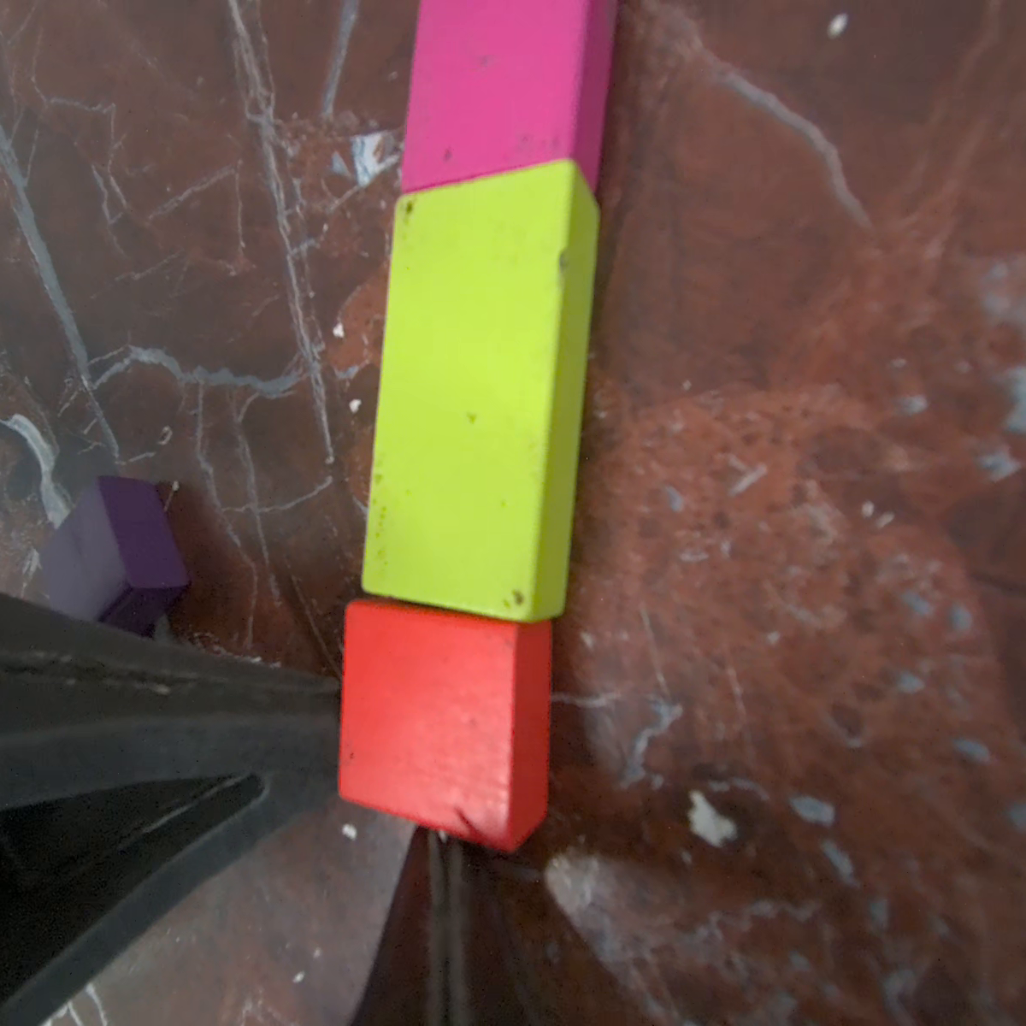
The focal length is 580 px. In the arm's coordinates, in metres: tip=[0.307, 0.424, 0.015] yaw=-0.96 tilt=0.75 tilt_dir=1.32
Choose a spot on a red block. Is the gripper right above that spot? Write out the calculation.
Red block: at (445, 692)
Spot straight below the gripper: (457, 836)
Error right in the picture ≈ 0.007 m (measured in the arm's xy plane; from this camera angle, the point appears left of the landing spot)
Error up in the picture ≈ 0.026 m
Picture right, in the arm's axes = (cos(yaw), sin(yaw)) = (cos(-0.96), sin(-0.96)) = (0.574, -0.819)
Picture up, in the arm's axes = (-sin(yaw), cos(yaw)) = (0.819, 0.574)
Move = error right × picture right + error up × picture up = 0.007 × (0.574, -0.819) + 0.026 × (0.819, 0.574) = (0.025, 0.009) m
New position = tip + move = (0.307, 0.424) + (0.025, 0.009) = (0.332, 0.433) m
Distance to move = √(0.025² + 0.009²) = 0.027 m
Lined up (within 0.02 m)? 0.027 ≥ 0.02, so no
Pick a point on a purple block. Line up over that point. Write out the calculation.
Purple block: at (114, 571)
Spot straight below the gripper: (457, 836)
Error right in the picture ≈ -0.078 m
Error up in the picture ≈ 0.041 m
Picture right, in the arm's axes = (cos(yaw), sin(yaw)) = (cos(-0.96), sin(-0.96)) = (0.574, -0.819)
Picture up, in the arm's axes = (-sin(yaw), cos(yaw)) = (0.819, 0.574)
Move = error right × picture right + error up × picture up = -0.078 × (0.574, -0.819) + 0.041 × (0.819, 0.574) = (-0.011, 0.087) m
New position = tip + move = (0.307, 0.424) + (-0.011, 0.087) = (0.296, 0.511) m
Distance to move = √((-0.011)² + 0.087²) = 0.088 m
Lined up before the move (within 0.02 m)? 0.088 ≥ 0.02, so no
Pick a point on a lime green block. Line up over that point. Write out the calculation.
Lime green block: at (491, 240)
Spot straight below the gripper: (457, 836)
Error right in the picture ≈ 0.014 m
Error up in the picture ≈ 0.087 m
Picture right, in the arm's axes = (cos(yaw), sin(yaw)) = (cos(-0.96), sin(-0.96)) = (0.574, -0.819)
Picture up, in the arm's axes = (-sin(yaw), cos(yaw)) = (0.819, 0.574)
Move = error right × picture right + error up × picture up = 0.014 × (0.574, -0.819) + 0.087 × (0.819, 0.574) = (0.079, 0.038) m
New position = tip + move = (0.307, 0.424) + (0.079, 0.038) = (0.386, 0.462) m
Distance to move = √(0.079² + 0.038²) = 0.088 m
Lined up before the move (within 0.02 m)? 0.088 ≥ 0.02, so no
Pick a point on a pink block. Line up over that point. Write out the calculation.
Pink block: at (508, 83)
Spot straight below the gripper: (457, 836)
Error right in the picture ≈ 0.018 m
Error up in the picture ≈ 0.107 m
Picture right, in the arm's axes = (cos(yaw), sin(yaw)) = (cos(-0.96), sin(-0.96)) = (0.574, -0.819)
Picture up, in the arm's axes = (-sin(yaw), cos(yaw)) = (0.819, 0.574)
Move = error right × picture right + error up × picture up = 0.018 × (0.574, -0.819) + 0.107 × (0.819, 0.574) = (0.098, 0.047) m
New position = tip + move = (0.307, 0.424) + (0.098, 0.047) = (0.405, 0.471) m
Distance to move = √(0.098² + 0.047²) = 0.109 m
Lined up before the move (within 0.02 m)? 0.109 ≥ 0.02, so no
